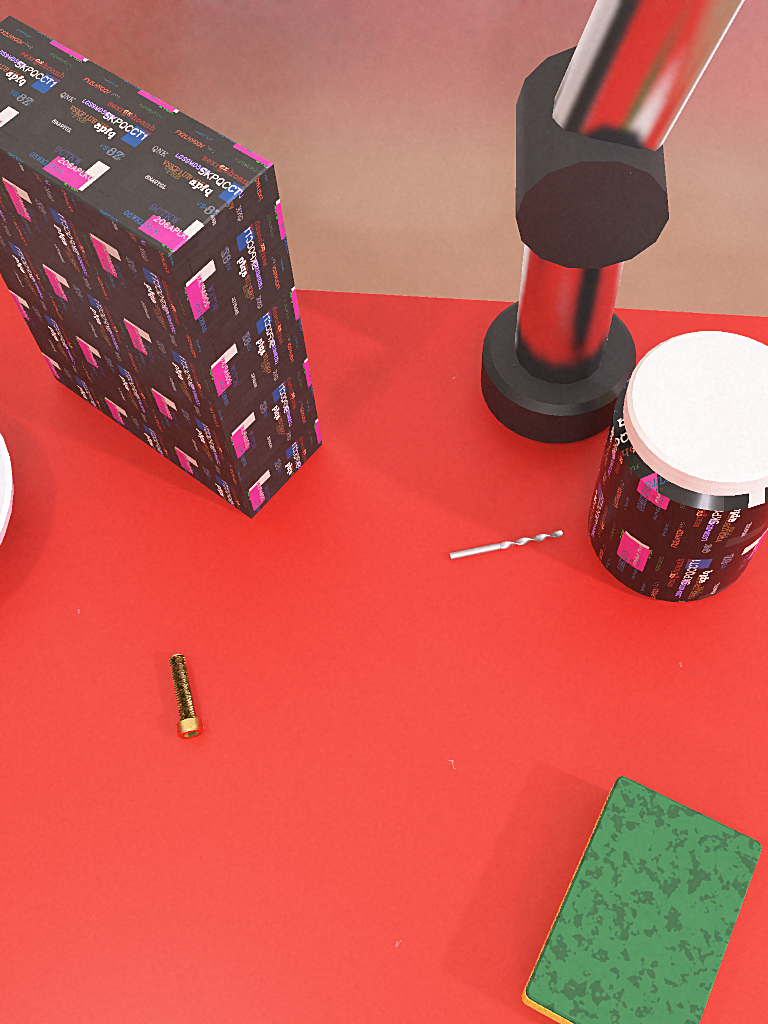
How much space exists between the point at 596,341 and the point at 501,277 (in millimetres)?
257

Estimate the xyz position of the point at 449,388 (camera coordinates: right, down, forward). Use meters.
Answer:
(0.037, -0.070, 0.614)

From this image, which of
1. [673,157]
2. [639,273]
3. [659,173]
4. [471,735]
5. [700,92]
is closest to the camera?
[659,173]

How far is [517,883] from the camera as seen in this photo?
483 mm

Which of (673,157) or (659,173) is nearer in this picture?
(659,173)

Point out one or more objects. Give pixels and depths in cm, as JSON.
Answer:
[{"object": "sponge", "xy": [643, 915], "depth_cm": 44.5}, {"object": "jar", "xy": [685, 468], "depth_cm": 44.5}]

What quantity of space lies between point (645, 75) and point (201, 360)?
8.11 inches

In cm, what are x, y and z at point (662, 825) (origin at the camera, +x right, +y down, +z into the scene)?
(11.9, 13.4, 46.3)

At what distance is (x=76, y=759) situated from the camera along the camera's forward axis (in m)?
0.52

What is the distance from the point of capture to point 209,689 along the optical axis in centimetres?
53.3

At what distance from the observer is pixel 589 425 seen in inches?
22.74

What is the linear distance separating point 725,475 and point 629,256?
0.10 m

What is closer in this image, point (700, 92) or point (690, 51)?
point (690, 51)

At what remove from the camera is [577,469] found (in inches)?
23.01

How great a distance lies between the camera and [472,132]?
674 mm

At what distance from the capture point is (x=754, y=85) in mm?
621

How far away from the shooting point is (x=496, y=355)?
1.904 feet

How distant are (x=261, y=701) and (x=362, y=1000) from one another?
14.3 centimetres
